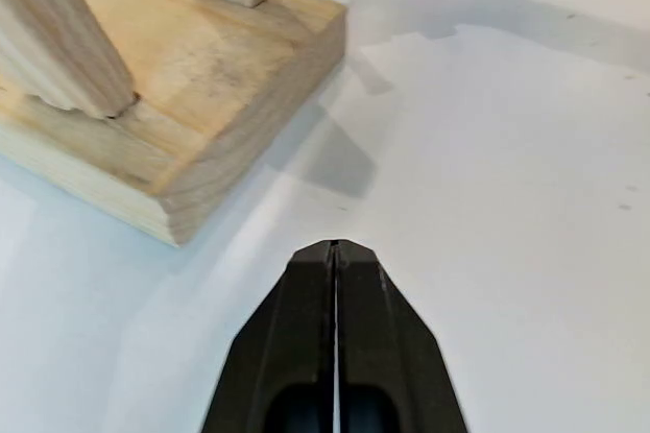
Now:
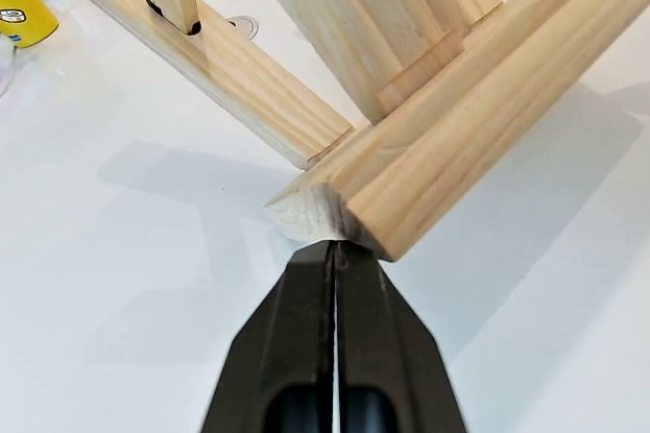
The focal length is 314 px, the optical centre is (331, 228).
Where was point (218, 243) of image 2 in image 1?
out of view
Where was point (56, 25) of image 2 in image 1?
out of view
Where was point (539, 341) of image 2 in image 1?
hidden
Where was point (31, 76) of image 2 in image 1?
out of view
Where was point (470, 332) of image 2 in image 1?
hidden
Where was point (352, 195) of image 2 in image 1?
moved
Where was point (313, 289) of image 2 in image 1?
on the gripper
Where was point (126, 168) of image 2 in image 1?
out of view
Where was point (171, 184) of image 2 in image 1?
out of view
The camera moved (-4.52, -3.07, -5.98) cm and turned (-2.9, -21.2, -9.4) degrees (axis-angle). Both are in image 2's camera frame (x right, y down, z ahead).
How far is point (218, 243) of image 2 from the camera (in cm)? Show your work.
Match in image 1: out of view, so can't triangulate
Depth ≈ 20.6 cm
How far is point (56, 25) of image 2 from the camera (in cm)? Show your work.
Match in image 1: out of view, so can't triangulate
Depth ≈ 44.0 cm
